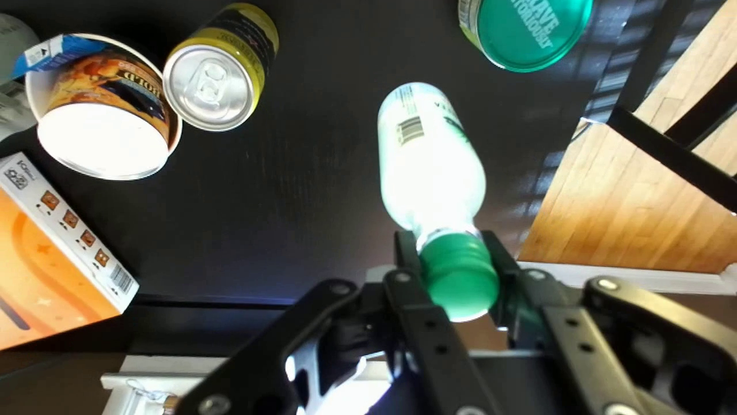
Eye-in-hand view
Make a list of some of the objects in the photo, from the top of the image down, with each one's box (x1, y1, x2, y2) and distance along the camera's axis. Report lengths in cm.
green canister: [458, 0, 593, 73], 33.0 cm
yellow black can: [163, 3, 279, 131], 26.6 cm
white paper cup: [26, 33, 183, 180], 32.9 cm
blue packet: [12, 35, 108, 79], 29.5 cm
clear plastic bottle: [378, 82, 499, 321], 17.8 cm
orange white box: [0, 153, 139, 349], 45.2 cm

